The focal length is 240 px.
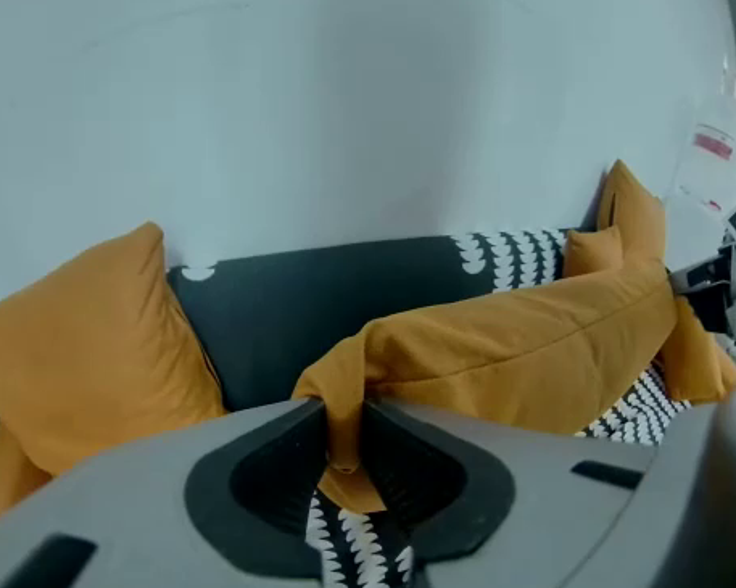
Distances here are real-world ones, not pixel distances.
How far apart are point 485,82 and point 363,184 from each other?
8.80 inches

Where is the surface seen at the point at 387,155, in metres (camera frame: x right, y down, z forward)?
(0.027, -0.172, 0.277)

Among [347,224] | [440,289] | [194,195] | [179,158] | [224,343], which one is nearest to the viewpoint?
[179,158]

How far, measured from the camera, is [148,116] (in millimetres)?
155

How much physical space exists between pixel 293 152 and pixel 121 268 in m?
0.220

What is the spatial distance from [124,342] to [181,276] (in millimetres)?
108

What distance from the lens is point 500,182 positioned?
1.176 ft

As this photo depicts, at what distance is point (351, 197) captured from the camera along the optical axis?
0.971 ft

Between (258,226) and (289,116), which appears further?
(258,226)

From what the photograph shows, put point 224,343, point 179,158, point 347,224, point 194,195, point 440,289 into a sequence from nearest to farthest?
1. point 179,158
2. point 194,195
3. point 224,343
4. point 347,224
5. point 440,289

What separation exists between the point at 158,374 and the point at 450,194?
43.0cm

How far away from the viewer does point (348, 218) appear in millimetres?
311

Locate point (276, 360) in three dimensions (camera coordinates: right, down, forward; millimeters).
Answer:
(-117, 88, 298)

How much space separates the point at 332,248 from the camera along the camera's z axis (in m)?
0.318

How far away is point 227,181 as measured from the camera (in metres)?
0.232

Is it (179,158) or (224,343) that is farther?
(224,343)

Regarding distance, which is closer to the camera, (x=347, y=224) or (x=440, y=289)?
(x=347, y=224)

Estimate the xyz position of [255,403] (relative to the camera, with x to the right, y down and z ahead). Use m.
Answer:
(-0.154, 0.157, 0.305)

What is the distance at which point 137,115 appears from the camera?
0.148 meters

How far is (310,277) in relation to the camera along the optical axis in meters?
0.296

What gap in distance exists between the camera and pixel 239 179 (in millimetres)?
236

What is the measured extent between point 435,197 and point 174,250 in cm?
36.6

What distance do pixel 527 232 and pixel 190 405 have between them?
59.5cm
